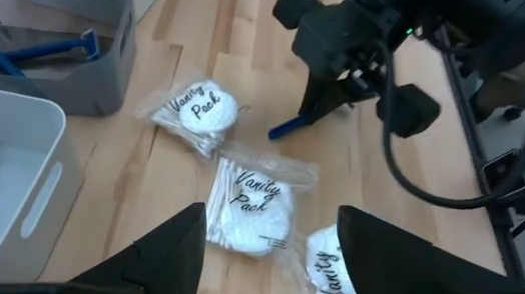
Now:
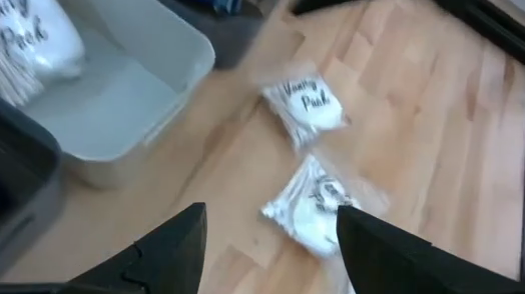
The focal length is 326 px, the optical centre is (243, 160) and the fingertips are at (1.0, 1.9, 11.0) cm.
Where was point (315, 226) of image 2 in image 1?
[246, 229]
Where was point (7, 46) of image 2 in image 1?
out of view
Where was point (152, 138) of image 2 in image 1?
[30, 223]
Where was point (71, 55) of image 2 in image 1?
out of view
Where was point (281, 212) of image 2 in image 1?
[210, 229]
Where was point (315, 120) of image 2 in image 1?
[211, 125]
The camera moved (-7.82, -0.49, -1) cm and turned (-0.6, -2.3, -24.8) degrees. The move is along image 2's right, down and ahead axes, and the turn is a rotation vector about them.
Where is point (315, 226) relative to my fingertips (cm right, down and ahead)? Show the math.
Same point in image 1: (246, 229)
Lens distortion: small
Corrected for the turn = (246, 229) rotated by (0.6, 2.3, 24.8) degrees = (230, 223)
Disparity in x = 230 − 315 = -85 px
Pixels from centre = 230 − 243 = -13 px
Depth = (focal length × move right − pixels from centre × move ahead) ÷ disparity = (326 × (-7.82) − (-13) × (-1)) ÷ (-85) = (-2549.32 − 13) ÷ (-85) = -2562.32 ÷ (-85) = 30.1 cm
Right of the camera = (x − centre x) × depth ÷ focal length = (315 − 243) × 30.1 ÷ 326 = 6.6 cm
Down from the camera = (y − centre y) × depth ÷ focal length = (226 − 160) × 30.1 ÷ 326 = 6.1 cm
Offset = (right, down, depth) − fingertips = (6.6, 6.1, 30.1) − (1.0, 1.9, 11.0) = (5.6, 4.2, 19.1) cm
Between the fingers? no
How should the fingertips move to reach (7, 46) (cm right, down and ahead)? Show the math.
Same point in image 1: out of view, so can't triangulate
Depth ≈ 25.4 cm
Right of the camera ≈ -18.7 cm
Down from the camera ≈ -9.1 cm
Offset = (right, down, depth) − fingertips = (-18.7, -9.1, 25.4) − (1.0, 1.9, 11.0) = (-19.7, -11.0, 14.4) cm
Between the fingers? no
